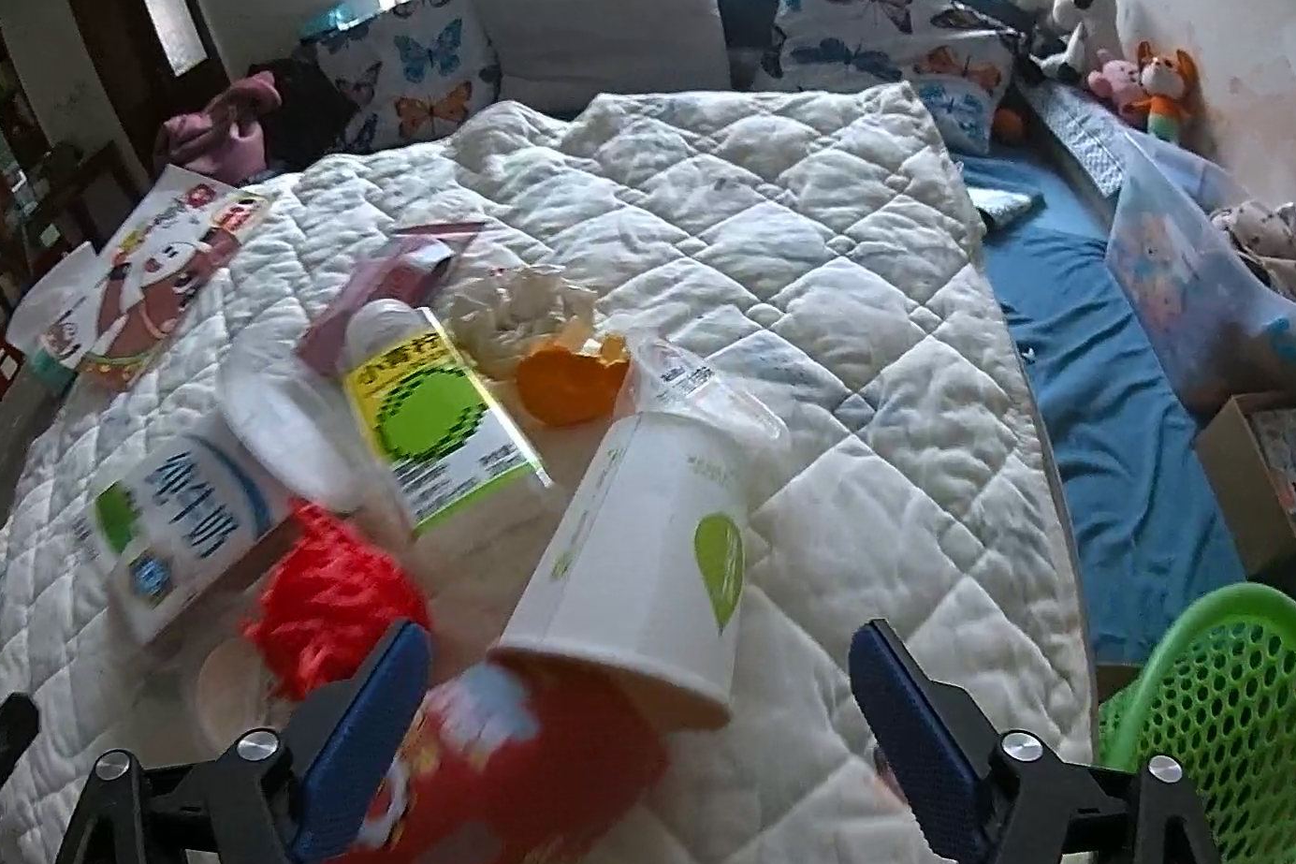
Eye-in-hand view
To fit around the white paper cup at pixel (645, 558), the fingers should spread 2.2 inches.
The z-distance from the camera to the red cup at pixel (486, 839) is 4.3 inches.
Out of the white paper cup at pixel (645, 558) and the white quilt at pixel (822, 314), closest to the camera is the white paper cup.
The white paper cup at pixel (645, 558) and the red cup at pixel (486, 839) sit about 3.2 inches from each other.
